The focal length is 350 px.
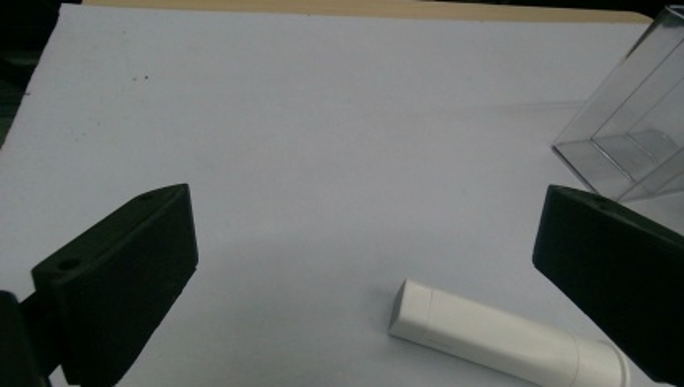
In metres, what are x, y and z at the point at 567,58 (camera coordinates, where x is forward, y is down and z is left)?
(0.370, -0.144, -0.240)

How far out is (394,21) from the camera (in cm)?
35.6

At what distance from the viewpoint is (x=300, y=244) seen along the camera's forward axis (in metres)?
0.174

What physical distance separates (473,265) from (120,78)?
25.2 centimetres

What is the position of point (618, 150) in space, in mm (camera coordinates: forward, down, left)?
(227, -28, -181)

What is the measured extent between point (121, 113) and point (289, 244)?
0.137m

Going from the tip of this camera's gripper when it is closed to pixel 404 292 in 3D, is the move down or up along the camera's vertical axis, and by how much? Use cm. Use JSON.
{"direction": "down", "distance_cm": 3.9}

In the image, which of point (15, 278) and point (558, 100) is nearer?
point (15, 278)

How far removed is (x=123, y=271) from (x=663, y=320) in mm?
100

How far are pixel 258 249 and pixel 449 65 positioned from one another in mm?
248

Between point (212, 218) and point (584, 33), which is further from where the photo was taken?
point (584, 33)

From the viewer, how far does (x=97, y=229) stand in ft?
0.217

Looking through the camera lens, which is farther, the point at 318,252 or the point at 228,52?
the point at 228,52

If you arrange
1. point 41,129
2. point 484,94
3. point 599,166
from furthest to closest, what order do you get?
1. point 484,94
2. point 599,166
3. point 41,129

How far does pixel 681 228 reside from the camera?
229 mm

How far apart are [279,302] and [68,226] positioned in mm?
105

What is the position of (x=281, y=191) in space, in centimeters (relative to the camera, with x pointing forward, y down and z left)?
(19.4, -0.2, 3.4)

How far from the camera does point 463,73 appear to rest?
312 mm

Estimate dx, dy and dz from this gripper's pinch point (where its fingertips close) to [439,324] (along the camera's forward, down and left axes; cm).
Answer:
(2.7, 5.0, -2.9)

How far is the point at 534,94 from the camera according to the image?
0.309 meters

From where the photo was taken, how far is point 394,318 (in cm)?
14.8

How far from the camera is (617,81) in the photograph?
21.4 cm

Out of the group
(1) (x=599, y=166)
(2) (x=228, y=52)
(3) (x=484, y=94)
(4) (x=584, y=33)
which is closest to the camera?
(1) (x=599, y=166)

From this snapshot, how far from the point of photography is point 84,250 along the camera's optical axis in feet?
0.195

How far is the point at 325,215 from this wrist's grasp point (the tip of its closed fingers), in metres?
0.080

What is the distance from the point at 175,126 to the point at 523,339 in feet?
0.701

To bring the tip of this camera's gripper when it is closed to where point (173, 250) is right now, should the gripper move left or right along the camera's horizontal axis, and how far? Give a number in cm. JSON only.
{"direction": "left", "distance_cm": 4.7}
